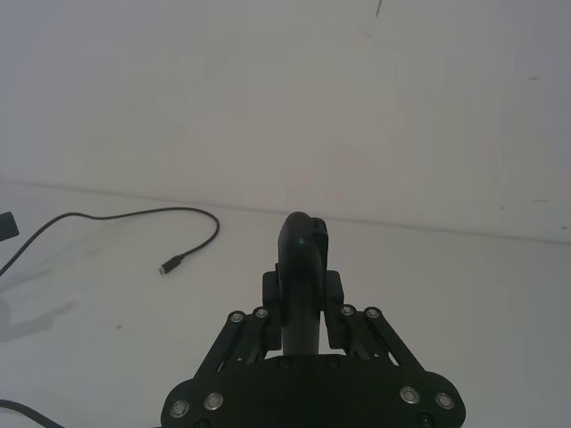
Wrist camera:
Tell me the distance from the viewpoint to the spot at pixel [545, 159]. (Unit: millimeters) 553mm.
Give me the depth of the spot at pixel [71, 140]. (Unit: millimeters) 682mm.
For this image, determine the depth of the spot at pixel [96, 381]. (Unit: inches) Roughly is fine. 13in.
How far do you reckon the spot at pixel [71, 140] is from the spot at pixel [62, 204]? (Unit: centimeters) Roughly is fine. 13cm.
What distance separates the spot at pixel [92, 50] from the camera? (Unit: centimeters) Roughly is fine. 59cm.
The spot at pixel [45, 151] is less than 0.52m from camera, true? Nope.
